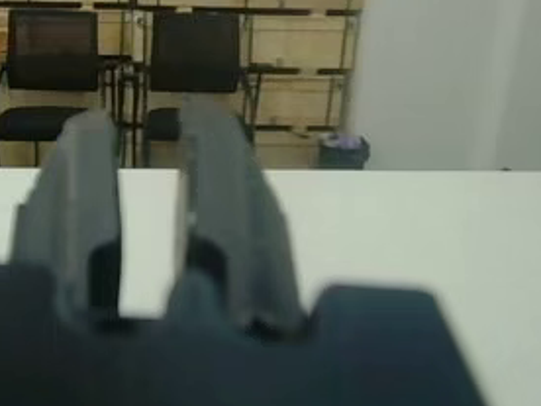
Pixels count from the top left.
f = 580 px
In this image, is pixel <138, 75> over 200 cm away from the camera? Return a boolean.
true
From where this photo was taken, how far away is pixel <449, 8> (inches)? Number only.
97.4
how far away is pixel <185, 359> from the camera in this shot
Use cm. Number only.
5.5
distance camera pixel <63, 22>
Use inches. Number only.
93.5
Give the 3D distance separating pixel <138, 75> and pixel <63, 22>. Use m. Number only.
0.422
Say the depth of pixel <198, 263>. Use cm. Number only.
7.6
